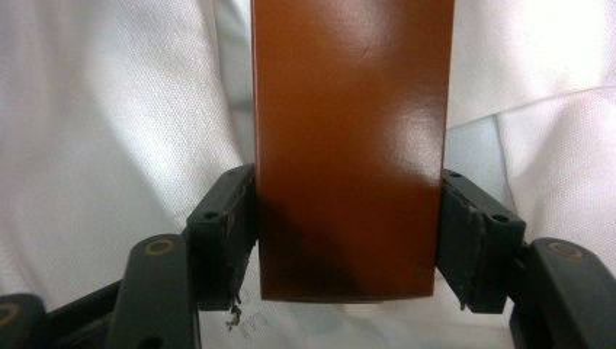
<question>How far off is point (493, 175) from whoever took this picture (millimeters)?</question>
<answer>around 153 millimeters</answer>
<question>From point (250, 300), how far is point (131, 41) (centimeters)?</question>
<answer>around 9.7 centimeters</answer>
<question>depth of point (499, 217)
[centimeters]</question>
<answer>around 7.0 centimeters</answer>
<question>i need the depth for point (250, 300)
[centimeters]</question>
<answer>around 11.1 centimeters</answer>
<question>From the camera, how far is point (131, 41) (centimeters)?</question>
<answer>around 10.5 centimeters</answer>
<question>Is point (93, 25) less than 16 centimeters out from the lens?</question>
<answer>yep</answer>
